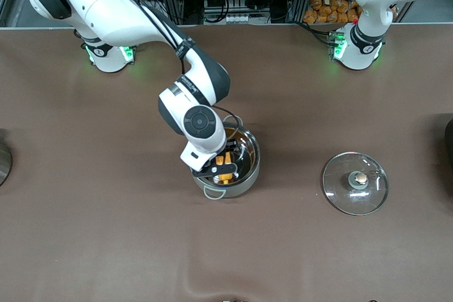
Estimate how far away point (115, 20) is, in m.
0.61
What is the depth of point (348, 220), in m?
1.04
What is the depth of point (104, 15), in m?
0.60
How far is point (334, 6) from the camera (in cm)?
209.9
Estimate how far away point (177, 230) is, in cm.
104.8
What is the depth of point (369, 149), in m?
1.13
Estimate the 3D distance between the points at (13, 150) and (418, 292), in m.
1.53
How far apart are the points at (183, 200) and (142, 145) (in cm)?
27.5
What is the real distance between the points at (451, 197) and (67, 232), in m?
1.36
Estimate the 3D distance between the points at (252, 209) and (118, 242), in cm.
47.8
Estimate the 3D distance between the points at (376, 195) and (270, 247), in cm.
42.5
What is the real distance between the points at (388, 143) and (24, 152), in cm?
139.9
